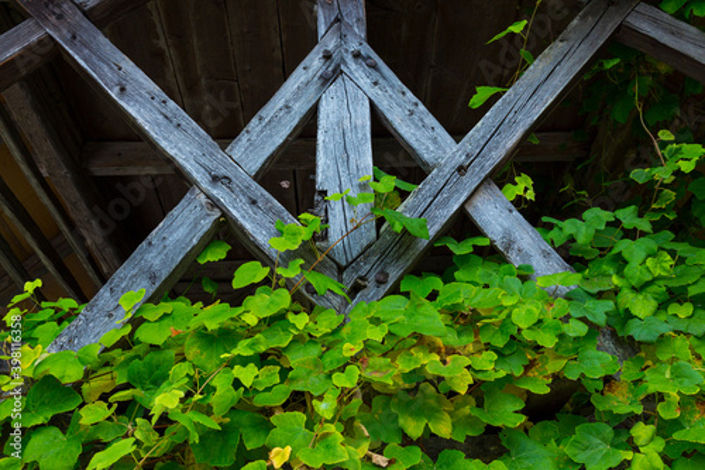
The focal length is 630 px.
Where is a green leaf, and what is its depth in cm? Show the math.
Position in the image: (423, 412)
Edges: (392, 401), (451, 422)
Span in pixels = sqrt((451 - 392)**2 + (422 - 401)**2) = 63 px
True span ~ 11.0 cm
Depth = focal length * true span / span in pixels = 630 * 11.0 / 63 = 110.0 cm
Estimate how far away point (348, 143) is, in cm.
135.3
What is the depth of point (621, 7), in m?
1.43
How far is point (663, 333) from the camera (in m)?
1.19
